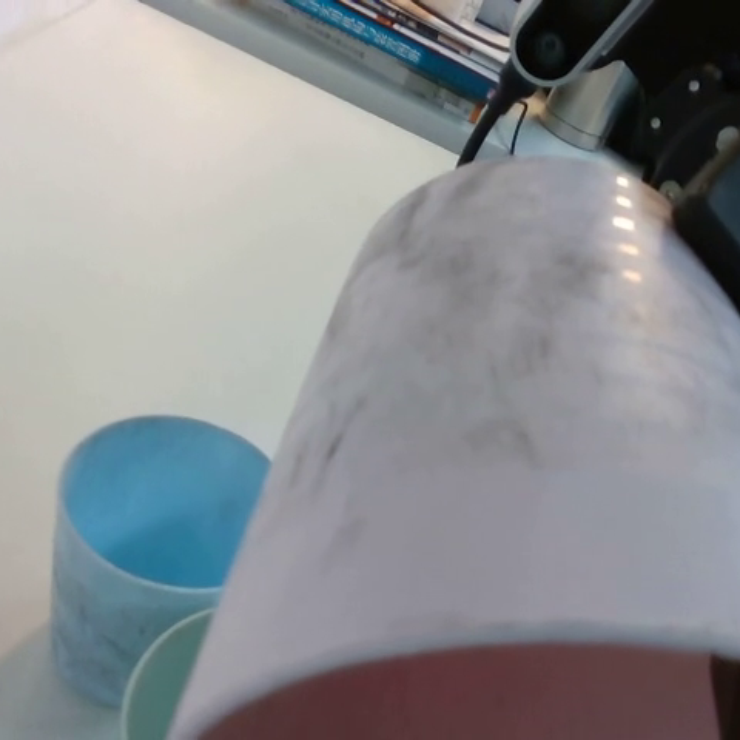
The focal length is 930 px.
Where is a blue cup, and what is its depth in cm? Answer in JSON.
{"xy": [151, 541], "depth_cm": 36.6}
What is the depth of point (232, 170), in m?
0.79
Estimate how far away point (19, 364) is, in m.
0.50
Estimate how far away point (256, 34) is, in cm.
114.1
